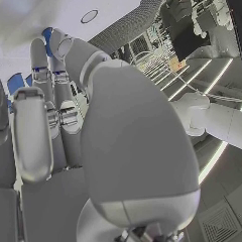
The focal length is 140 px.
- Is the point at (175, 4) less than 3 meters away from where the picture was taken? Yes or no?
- yes
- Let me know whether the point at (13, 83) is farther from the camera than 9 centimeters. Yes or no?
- yes
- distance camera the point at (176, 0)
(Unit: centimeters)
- 141.1 centimeters
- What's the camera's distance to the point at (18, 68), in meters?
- 0.130 meters
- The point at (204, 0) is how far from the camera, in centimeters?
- 174.2 centimeters
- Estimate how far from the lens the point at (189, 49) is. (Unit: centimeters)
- 247.0 centimeters
